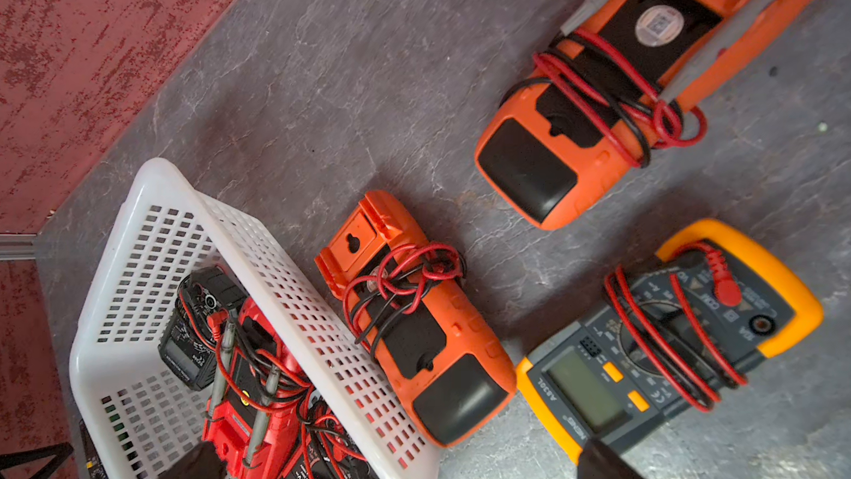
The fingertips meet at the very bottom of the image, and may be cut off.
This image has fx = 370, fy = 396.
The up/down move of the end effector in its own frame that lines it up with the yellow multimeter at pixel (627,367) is 5.3 centimetres down.
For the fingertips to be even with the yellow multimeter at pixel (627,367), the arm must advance 9.3 centimetres.
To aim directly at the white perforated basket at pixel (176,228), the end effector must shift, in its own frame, down.
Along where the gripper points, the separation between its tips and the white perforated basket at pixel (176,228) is 25.1 centimetres.
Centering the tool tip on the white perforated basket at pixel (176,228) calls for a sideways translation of 20.5 centimetres to the left.
